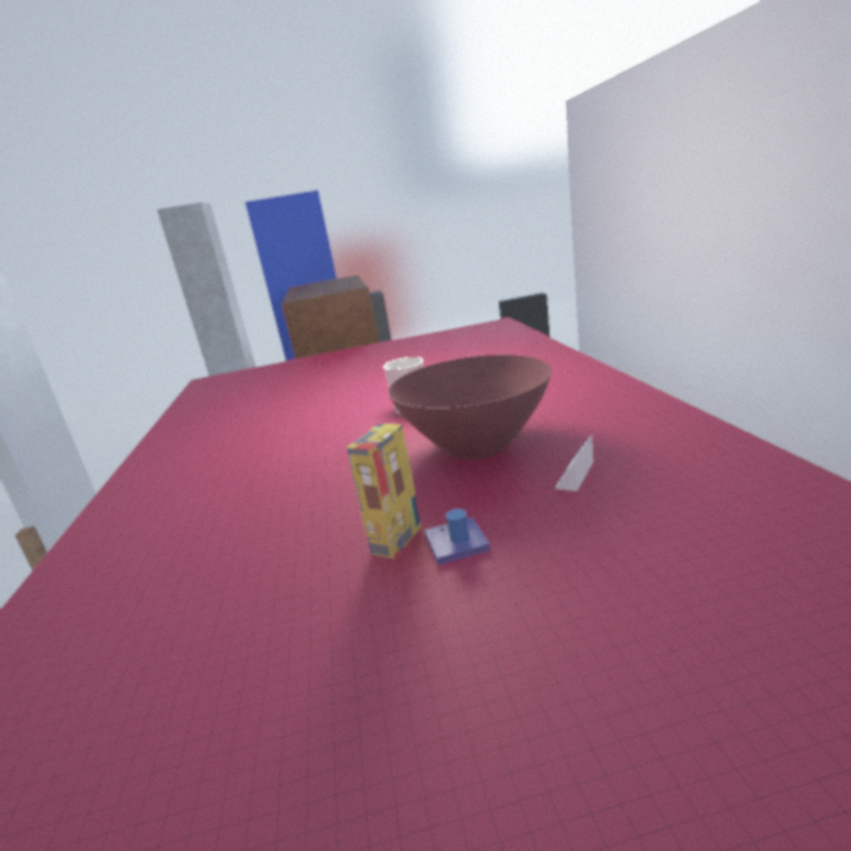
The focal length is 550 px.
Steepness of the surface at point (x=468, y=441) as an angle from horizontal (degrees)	53
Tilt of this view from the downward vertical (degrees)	69
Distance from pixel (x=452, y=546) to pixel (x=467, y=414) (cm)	19.7
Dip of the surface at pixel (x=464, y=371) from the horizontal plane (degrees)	65
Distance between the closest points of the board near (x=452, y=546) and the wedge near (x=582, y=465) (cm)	12.9
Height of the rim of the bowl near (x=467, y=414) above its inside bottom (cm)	11.4
